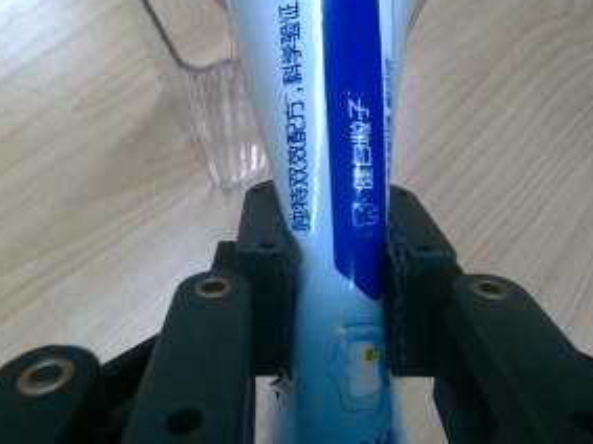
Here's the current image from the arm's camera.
(1) Please tell me whether the blue-and-white toothpaste tube at pixel [340, 164] or the spot at [36, 3] is farther from the camera.
Solution: The spot at [36, 3]
(2) Find the real distance, not the image one, between the blue-and-white toothpaste tube at pixel [340, 164] and the spot at [130, 275].
Solution: 182 mm
(3) Depth of the spot at [221, 36] from the viewer?
Solution: 282 mm
